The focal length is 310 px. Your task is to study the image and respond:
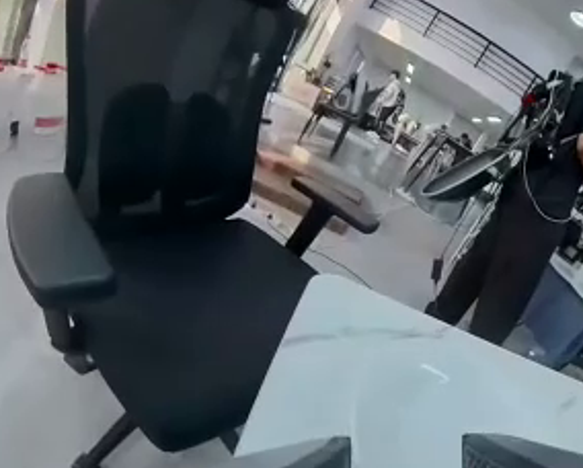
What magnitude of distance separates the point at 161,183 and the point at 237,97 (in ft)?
0.825

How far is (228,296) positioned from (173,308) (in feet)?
0.361

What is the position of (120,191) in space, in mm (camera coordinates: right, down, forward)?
(-347, -89, 647)

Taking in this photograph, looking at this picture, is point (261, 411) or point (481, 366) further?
point (481, 366)

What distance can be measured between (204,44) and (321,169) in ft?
6.980

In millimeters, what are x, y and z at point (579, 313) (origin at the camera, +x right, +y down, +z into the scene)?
(1308, 335, 991)

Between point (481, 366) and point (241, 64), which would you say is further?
point (241, 64)

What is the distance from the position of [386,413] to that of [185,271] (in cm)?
57.9

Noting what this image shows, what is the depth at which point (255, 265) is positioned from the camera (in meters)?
0.738

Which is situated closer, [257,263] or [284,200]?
[257,263]

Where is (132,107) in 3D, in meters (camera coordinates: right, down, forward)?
(-0.304, -0.236, 0.591)

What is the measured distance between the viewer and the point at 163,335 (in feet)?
1.631

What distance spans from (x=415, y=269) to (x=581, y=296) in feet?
3.963

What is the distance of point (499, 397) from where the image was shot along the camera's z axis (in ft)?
0.512

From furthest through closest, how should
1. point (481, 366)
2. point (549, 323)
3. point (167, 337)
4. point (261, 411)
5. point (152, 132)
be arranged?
point (549, 323), point (152, 132), point (167, 337), point (481, 366), point (261, 411)

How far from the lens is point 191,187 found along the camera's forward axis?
2.518 ft

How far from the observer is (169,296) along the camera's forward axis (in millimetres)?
574

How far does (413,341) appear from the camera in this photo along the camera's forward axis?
0.612ft

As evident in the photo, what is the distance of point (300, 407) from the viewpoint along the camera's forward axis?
0.407 feet

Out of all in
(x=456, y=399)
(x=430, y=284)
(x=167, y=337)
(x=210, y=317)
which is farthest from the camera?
(x=430, y=284)

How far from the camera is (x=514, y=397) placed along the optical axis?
159 mm

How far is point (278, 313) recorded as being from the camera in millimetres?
626

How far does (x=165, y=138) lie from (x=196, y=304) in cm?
34.1
